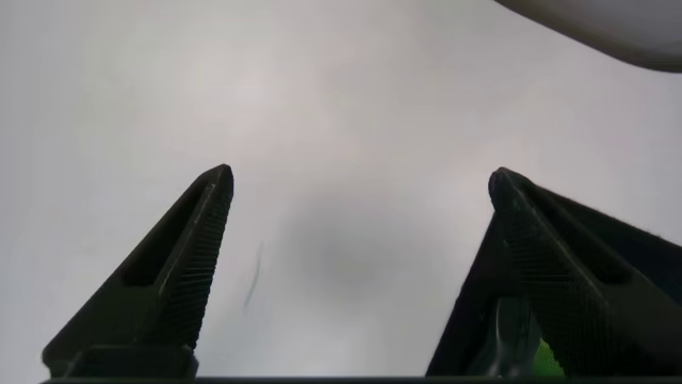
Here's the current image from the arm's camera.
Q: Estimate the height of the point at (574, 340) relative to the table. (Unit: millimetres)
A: 249 mm.
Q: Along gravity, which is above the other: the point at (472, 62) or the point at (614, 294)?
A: The point at (614, 294).
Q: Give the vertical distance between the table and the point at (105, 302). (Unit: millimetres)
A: 241 mm.
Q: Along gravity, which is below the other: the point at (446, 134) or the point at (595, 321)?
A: The point at (446, 134).
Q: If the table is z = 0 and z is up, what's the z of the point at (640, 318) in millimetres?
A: 260 mm.
